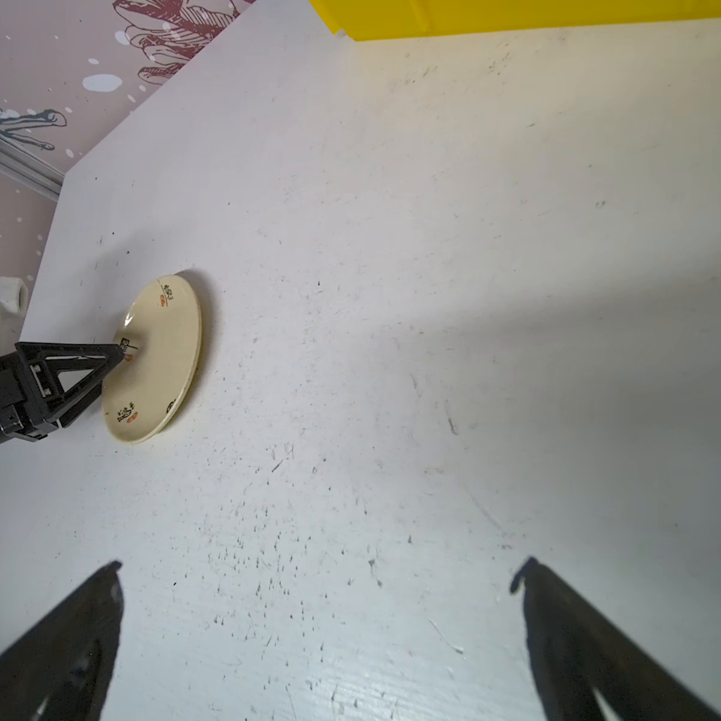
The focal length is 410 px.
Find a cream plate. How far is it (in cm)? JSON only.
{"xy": [159, 331], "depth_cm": 40.9}
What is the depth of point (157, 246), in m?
0.463
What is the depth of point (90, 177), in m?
0.671
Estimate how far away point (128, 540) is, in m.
0.350
